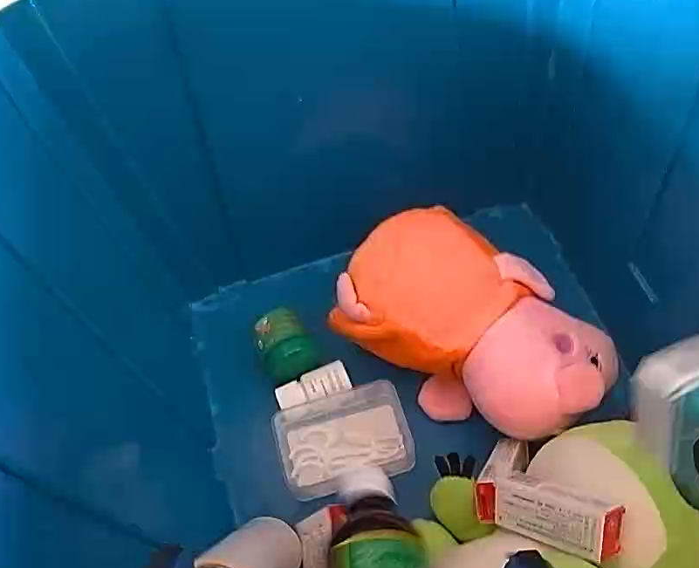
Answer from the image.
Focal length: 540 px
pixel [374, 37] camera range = 31.9 centimeters
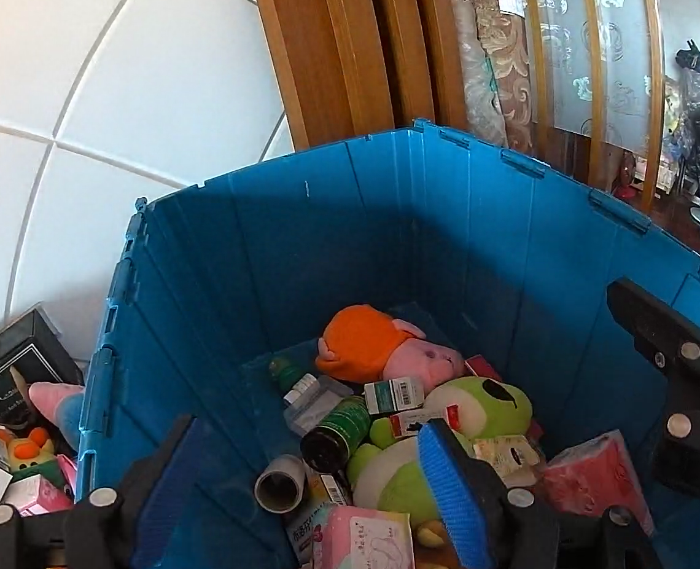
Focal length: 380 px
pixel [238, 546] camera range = 21.8 centimeters
